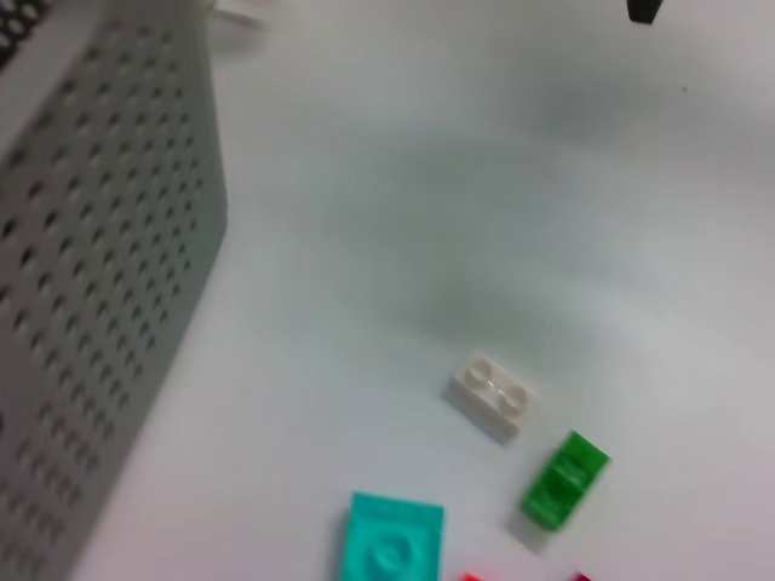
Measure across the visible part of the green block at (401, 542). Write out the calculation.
Actual size ≈ 3.1 cm
Edges: (348, 536), (440, 547)
Apparent size = √((440 − 348)² + (547 − 536)²) = 93 px
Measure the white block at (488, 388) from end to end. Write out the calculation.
Actual size ≈ 2.9 cm
Edges: (465, 367), (525, 421)
Apparent size = √((525 − 465)² + (421 − 367)²) = 81 px
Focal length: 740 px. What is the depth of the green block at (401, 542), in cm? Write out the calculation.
Distance = focal length × actual size ÷ apparent size = 740 × 3.1 ÷ 93 = 24.7 cm
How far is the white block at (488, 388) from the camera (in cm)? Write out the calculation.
Distance = focal length × actual size ÷ apparent size = 740 × 2.9 ÷ 81 = 26.5 cm
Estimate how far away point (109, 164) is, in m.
0.18
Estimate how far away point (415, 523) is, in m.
0.25
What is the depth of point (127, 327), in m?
0.22
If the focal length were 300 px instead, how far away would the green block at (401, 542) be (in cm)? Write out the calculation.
Distance = focal length × actual size ÷ apparent size = 300 × 3.1 ÷ 93 = 10.0 cm
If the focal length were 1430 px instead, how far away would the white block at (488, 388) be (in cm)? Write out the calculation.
Distance = focal length × actual size ÷ apparent size = 1430 × 2.9 ÷ 81 = 51.2 cm
